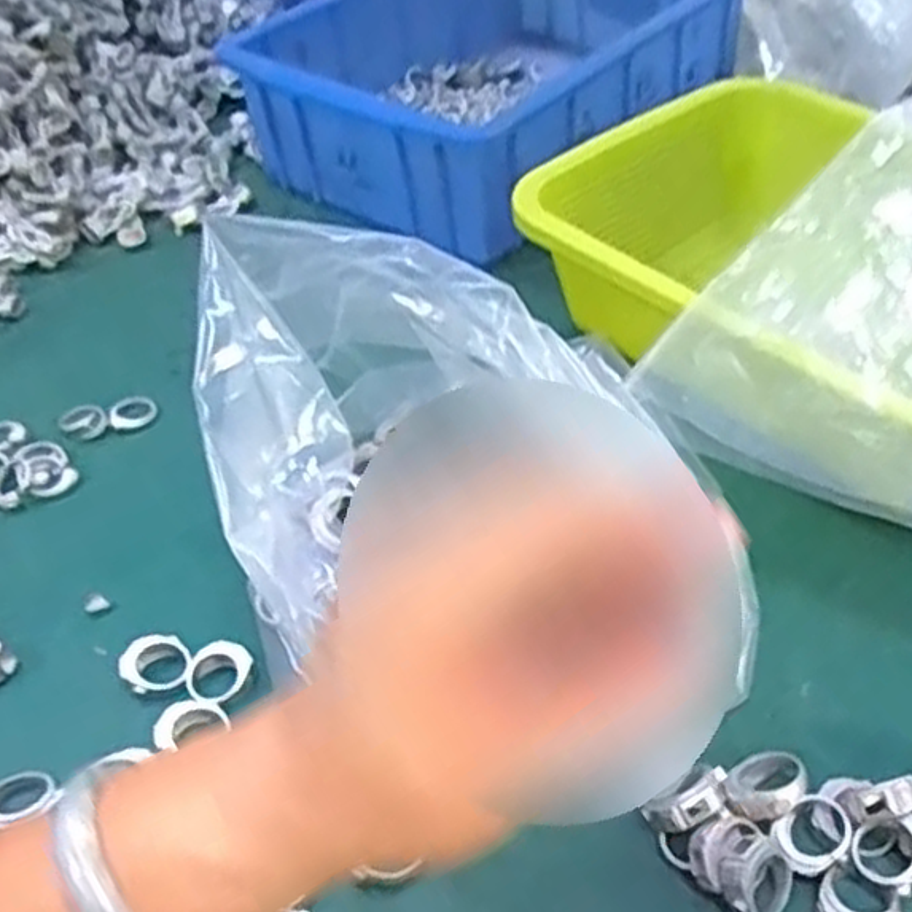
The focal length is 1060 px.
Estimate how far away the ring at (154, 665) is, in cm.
41.3
